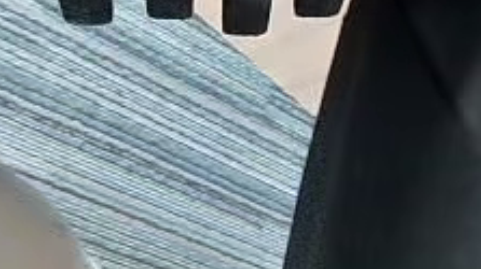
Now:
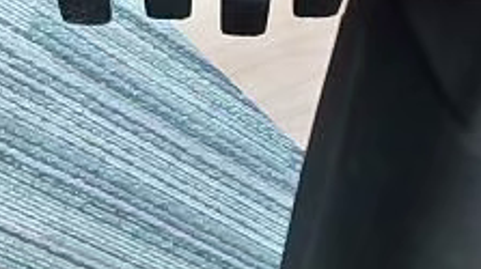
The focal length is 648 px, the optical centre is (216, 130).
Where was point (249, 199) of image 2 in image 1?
[234, 134]
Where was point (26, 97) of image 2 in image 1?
[22, 48]
